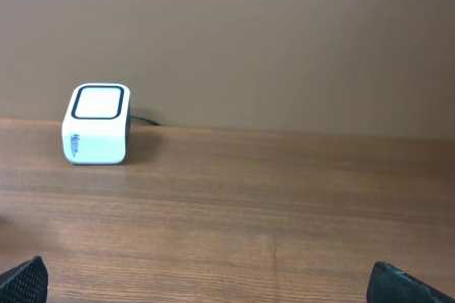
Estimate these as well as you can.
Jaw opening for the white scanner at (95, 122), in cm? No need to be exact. Maybe 9 cm.
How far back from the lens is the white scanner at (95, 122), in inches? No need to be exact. Estimated at 19 in.
